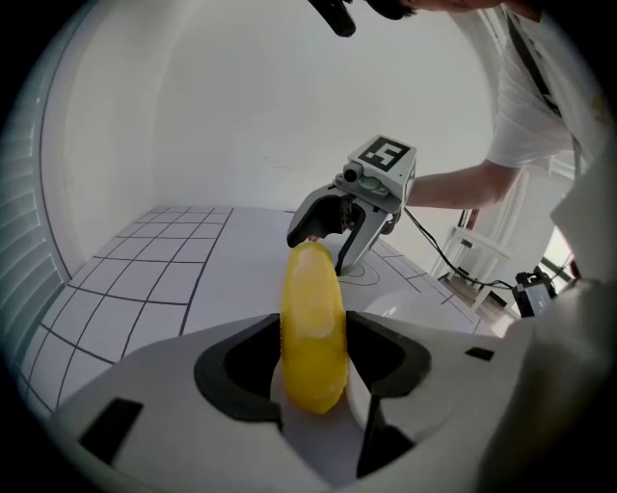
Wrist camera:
Taking depth into account, pixel column 309, row 200 and pixel column 358, row 158 are 90 mm apart.
The real-world distance between pixel column 303, row 142 and pixel column 331, row 242 is approximately 293 mm.
Seen from the camera, pixel column 358, row 158 lies at a depth of 174 mm.
distance from pixel column 308, row 272 to pixel column 320, row 119 is roughly 439 mm
The depth of pixel column 331, row 242 is 299 mm.
Pixel column 365, row 276 appears at a camera distance of 212 mm.
The distance from the camera to pixel column 308, row 272 is 111 mm.
Of pixel column 320, row 119 and pixel column 309, row 200, the more distant from the viewpoint is pixel column 320, row 119.
